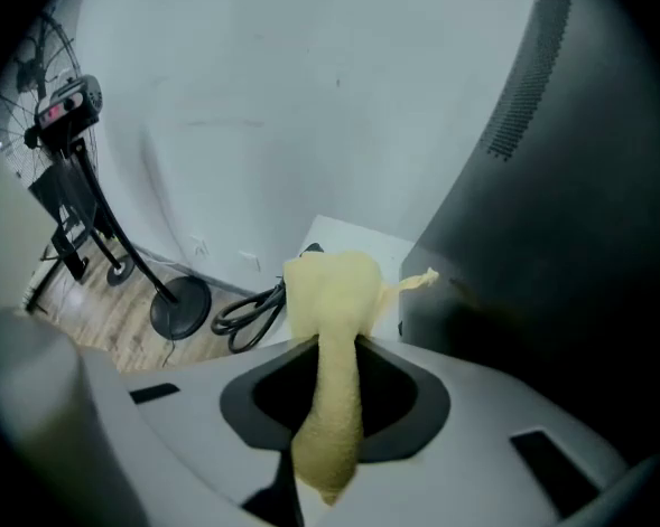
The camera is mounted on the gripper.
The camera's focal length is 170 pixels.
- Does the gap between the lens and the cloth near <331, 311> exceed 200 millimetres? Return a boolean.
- False
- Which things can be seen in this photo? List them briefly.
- Yellow cloth, gripper, coiled cable, stands, wall, wheel, wooden floor
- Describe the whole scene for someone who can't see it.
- A pale gripper with a dark opening is in the foreground, with a limp yellow cloth-like item hanging at its centre. Behind it are a plain pale wall and a large dark surface on the right. On the left, black stands with round bases are on a wood-look floor, near a coiled black cable and part of a spoked wheel.
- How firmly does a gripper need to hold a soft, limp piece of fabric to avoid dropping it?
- Firmly; it won't break
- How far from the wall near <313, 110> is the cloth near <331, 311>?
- 399 millimetres.
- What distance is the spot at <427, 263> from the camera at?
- 183 millimetres.
